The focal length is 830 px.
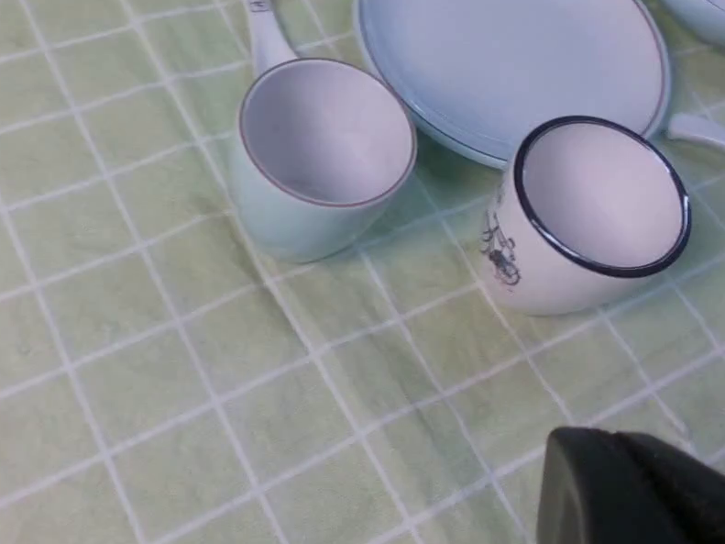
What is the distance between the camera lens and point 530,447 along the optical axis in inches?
14.58

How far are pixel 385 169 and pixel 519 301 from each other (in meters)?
0.086

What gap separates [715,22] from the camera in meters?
0.497

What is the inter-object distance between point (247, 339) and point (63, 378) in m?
0.078

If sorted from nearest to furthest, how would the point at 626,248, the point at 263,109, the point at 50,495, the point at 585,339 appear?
1. the point at 50,495
2. the point at 263,109
3. the point at 626,248
4. the point at 585,339

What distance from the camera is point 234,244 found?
373mm

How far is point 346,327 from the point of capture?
37.0 cm

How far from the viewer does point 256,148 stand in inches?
13.83

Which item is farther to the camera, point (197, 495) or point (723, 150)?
point (723, 150)

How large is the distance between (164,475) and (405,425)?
0.104 meters

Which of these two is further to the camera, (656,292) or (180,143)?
(656,292)

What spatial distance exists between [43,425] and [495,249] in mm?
198

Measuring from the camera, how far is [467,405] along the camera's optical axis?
0.371 metres

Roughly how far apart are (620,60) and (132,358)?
32.3 centimetres

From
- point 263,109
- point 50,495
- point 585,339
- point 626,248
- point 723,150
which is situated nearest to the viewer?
point 50,495

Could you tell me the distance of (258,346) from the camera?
0.354 m

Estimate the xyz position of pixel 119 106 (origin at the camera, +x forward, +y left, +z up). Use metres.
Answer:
(0.391, 0.117, 0.079)

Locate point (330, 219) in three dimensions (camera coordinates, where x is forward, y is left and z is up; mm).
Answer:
(318, 12, 20)

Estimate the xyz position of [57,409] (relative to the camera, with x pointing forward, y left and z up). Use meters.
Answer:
(0.320, 0.120, -0.054)

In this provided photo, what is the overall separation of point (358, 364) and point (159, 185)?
123 mm

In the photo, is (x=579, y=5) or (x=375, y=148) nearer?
(x=375, y=148)

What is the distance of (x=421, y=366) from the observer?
372 millimetres

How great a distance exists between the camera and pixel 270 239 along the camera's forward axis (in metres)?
0.355
